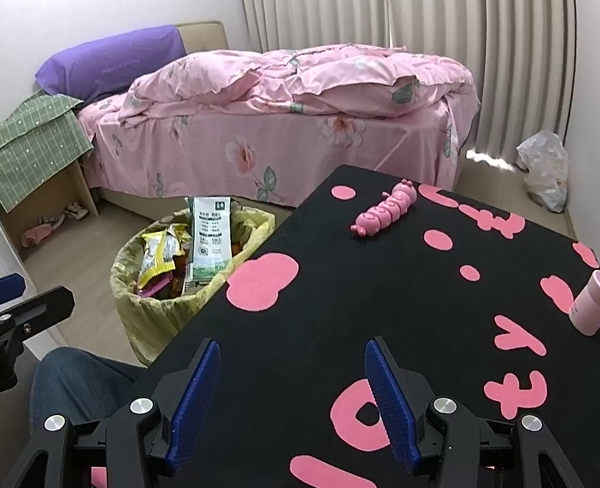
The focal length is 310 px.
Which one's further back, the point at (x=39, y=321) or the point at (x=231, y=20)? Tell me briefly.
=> Probably the point at (x=231, y=20).
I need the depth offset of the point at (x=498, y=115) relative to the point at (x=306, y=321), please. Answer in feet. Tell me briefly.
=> My estimate is 4.9 ft.
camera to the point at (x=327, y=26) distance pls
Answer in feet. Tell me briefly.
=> It's about 7.0 ft away.
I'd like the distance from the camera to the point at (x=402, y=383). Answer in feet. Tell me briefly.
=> The depth is 0.3 ft.
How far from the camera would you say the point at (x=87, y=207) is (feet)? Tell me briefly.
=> Its depth is about 5.5 ft.
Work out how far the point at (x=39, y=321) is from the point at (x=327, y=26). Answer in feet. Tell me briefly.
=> Just about 9.1 ft.
